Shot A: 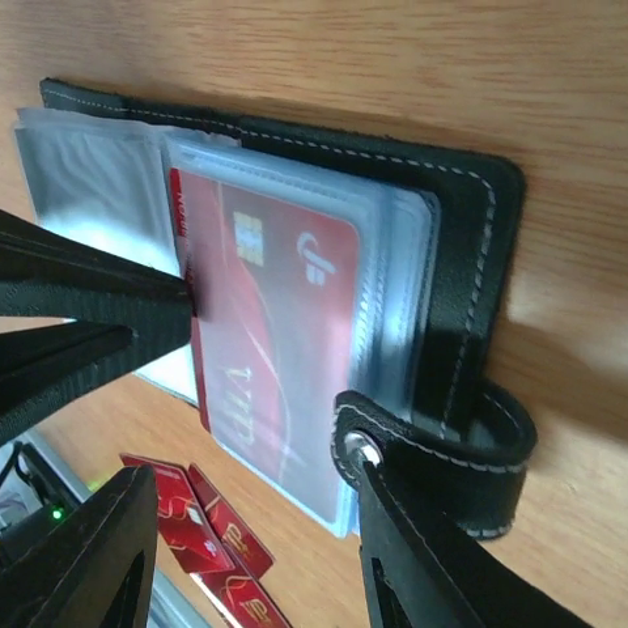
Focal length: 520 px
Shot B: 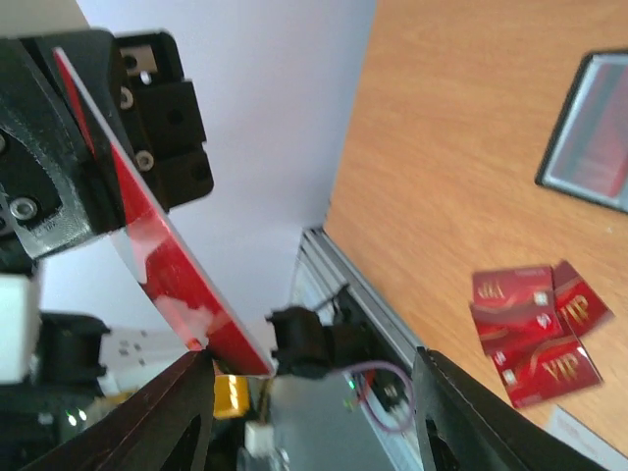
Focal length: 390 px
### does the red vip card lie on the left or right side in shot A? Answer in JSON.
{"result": "left"}

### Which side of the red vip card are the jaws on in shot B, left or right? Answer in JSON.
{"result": "left"}

